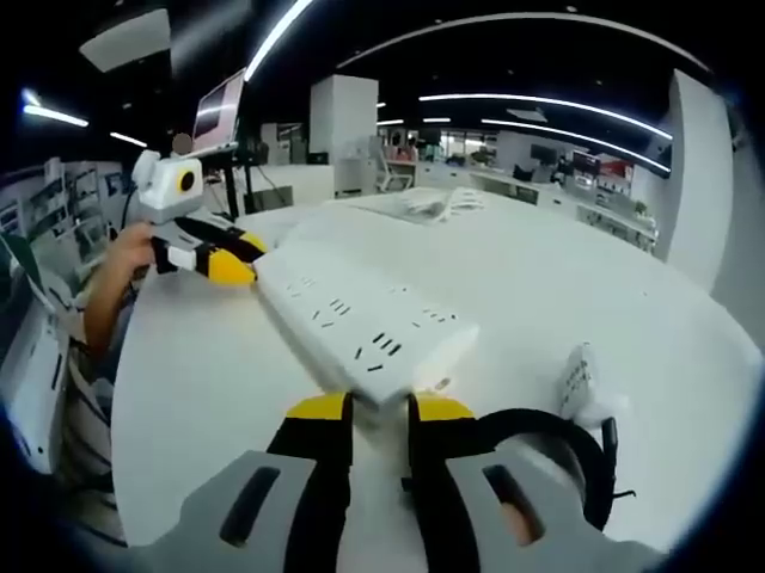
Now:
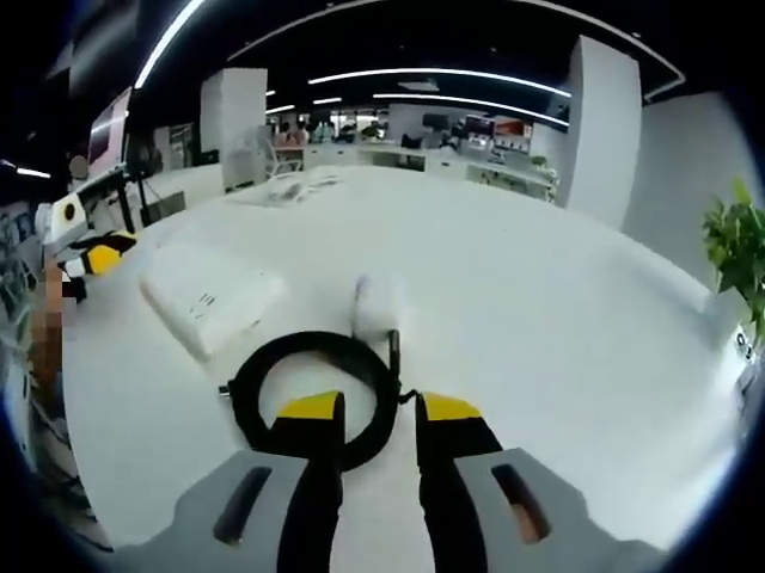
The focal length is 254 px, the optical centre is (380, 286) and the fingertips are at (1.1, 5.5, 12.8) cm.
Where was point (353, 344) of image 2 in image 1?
[575, 431]
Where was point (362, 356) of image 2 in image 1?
[579, 443]
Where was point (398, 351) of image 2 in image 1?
[616, 442]
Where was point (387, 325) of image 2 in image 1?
[609, 414]
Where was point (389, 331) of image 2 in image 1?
[606, 419]
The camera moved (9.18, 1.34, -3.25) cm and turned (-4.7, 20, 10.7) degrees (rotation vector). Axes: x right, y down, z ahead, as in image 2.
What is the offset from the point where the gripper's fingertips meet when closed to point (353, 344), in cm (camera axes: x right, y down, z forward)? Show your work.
In image 1: (575, 431)
Lens distortion: too large to triangulate
Depth ≈ 15.2 cm
Right of the camera ≈ -1.7 cm
Down from the camera ≈ 3.6 cm
Offset = (right, down, depth) - fingertips = (-1.7, 3.6, 15.2) - (1.1, 5.5, 12.8) = (-2.8, -1.9, 2.4) cm
Between the fingers? no
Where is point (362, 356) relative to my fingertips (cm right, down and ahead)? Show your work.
In image 1: (579, 443)
Lens distortion: too large to triangulate
Depth ≈ 14.7 cm
Right of the camera ≈ -1.1 cm
Down from the camera ≈ 4.2 cm
Offset = (right, down, depth) - fingertips = (-1.1, 4.2, 14.7) - (1.1, 5.5, 12.8) = (-2.2, -1.3, 1.9) cm
Between the fingers? no
